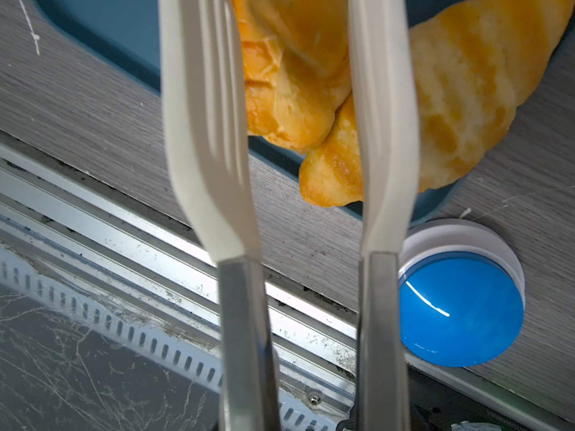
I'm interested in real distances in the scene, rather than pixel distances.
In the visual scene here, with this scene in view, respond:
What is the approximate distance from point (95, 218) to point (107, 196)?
0.02m

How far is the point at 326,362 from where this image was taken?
0.25 metres

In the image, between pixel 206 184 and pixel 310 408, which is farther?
pixel 310 408

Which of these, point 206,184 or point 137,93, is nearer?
point 206,184

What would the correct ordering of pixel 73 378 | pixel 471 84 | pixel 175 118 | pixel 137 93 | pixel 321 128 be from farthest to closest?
1. pixel 73 378
2. pixel 137 93
3. pixel 321 128
4. pixel 471 84
5. pixel 175 118

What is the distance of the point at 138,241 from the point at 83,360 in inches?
5.86

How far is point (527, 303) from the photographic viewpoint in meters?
0.19

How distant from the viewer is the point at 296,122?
140 millimetres

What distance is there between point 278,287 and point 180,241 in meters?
0.08

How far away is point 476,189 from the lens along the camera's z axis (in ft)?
0.56

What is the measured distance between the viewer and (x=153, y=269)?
10.19 inches

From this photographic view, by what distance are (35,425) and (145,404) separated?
0.17 meters

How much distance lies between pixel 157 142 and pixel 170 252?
78 mm

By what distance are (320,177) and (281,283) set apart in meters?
0.10

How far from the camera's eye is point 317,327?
0.24 m

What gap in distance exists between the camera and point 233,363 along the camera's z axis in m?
0.07

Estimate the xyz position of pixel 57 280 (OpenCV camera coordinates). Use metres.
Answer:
(-0.189, 0.051, 0.284)

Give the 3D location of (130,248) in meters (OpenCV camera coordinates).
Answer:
(-0.119, 0.024, 0.257)

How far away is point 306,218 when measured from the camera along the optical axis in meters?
0.21

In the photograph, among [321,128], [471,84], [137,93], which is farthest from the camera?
[137,93]

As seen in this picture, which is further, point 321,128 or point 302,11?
point 321,128

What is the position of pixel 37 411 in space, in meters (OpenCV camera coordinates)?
(-0.271, 0.201, 0.373)

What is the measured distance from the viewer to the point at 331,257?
0.702 feet
